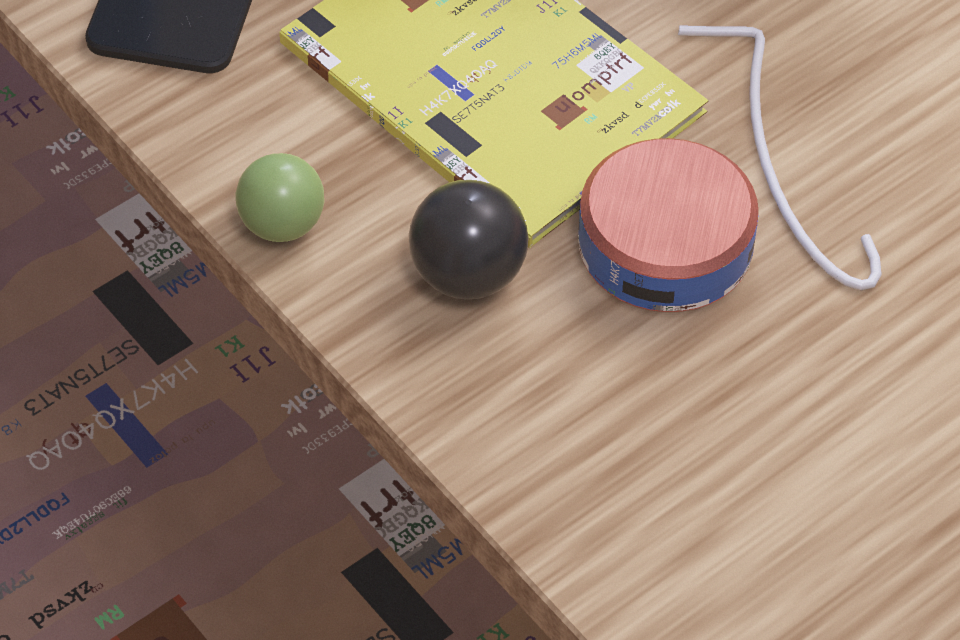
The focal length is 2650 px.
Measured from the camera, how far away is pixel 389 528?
2047 millimetres

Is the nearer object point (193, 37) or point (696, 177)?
point (696, 177)

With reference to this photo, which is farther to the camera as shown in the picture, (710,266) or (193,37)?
(193,37)

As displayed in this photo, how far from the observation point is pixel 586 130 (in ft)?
4.322

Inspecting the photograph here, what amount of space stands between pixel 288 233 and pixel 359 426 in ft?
0.324

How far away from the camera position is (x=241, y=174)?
1.311m

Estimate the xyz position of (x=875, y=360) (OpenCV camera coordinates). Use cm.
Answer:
(18.7, 1.9, 124.8)

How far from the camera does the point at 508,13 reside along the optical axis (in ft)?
4.471

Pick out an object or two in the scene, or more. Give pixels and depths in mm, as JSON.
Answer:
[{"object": "can", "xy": [667, 224], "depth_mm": 1250}]

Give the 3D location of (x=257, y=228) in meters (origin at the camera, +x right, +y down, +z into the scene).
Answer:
(-0.106, -0.044, 1.264)

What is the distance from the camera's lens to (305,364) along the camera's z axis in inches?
49.94

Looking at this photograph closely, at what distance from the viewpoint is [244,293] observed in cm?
128.7

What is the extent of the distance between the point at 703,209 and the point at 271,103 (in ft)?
0.768

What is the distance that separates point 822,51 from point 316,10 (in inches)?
10.29

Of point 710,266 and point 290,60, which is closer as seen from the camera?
point 710,266

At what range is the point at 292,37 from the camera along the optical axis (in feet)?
4.436

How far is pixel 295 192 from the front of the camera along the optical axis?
125.6 cm

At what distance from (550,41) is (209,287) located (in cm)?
87.6
